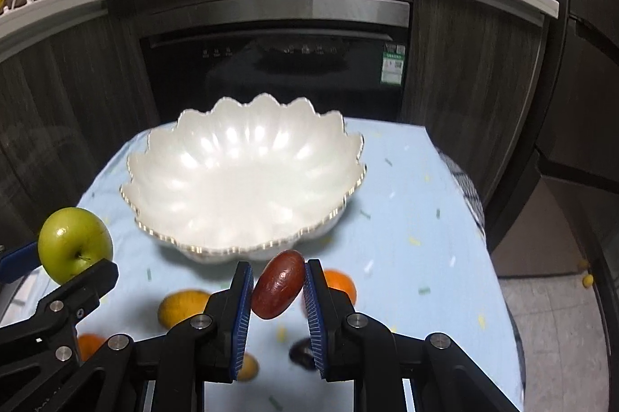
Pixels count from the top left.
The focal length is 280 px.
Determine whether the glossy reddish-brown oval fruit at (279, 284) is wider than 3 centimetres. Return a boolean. false
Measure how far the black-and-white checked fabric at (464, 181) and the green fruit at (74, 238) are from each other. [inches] I get 17.5 inches.
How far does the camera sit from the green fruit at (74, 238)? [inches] I'd say 4.5 inches.
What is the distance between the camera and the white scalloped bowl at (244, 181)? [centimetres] Looks like 36.1 centimetres.
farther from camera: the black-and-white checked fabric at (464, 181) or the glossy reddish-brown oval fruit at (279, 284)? My answer is the black-and-white checked fabric.
